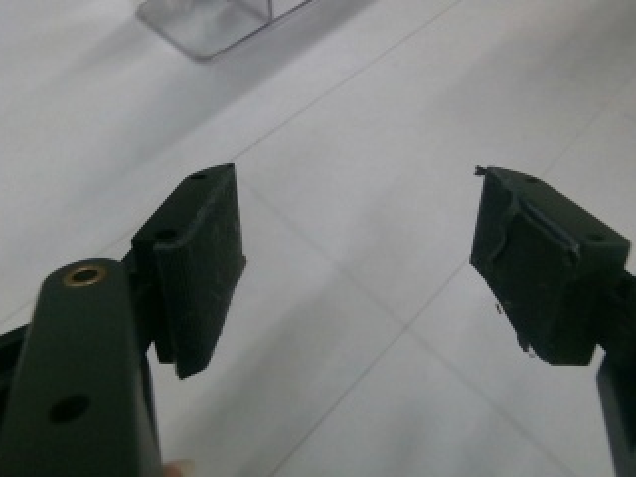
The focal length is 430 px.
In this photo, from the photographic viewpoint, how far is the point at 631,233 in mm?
157

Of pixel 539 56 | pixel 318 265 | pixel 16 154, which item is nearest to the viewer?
pixel 318 265

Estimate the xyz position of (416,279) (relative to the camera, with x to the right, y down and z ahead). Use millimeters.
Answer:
(34, 14, 148)

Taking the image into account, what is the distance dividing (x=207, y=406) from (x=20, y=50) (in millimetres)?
190

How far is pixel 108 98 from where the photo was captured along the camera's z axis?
189 millimetres

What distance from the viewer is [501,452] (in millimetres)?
121

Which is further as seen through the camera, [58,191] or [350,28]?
[350,28]

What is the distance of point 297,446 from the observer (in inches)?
4.80

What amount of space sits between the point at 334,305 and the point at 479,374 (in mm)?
50

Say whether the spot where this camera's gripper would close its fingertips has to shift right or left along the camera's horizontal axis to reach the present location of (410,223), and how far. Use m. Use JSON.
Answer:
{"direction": "right", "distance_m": 0.026}

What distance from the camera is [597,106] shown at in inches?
7.45

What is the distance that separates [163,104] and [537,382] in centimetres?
17.8

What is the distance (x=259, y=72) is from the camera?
198 mm

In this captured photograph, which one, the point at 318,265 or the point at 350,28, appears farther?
the point at 350,28

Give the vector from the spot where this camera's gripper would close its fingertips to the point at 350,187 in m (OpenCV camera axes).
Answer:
(0.005, -0.015, 0.059)

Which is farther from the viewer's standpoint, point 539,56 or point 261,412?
point 539,56

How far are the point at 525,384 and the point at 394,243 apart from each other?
0.06 m

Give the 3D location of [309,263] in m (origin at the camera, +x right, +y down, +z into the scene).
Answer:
(-0.003, 0.009, 0.150)

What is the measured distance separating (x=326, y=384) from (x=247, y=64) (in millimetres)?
147

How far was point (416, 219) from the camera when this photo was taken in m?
0.16

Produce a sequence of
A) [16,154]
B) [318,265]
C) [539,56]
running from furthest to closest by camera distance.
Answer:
1. [539,56]
2. [16,154]
3. [318,265]

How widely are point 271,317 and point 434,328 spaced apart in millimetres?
53

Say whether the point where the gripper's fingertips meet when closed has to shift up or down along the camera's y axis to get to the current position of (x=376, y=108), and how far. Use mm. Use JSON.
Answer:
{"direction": "up", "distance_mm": 52}

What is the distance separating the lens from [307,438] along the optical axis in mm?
123

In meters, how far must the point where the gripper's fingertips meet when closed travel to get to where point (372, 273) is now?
0.05

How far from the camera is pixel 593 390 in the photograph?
129 mm

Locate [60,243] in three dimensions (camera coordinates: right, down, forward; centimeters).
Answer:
(-9.0, 0.2, 15.4)
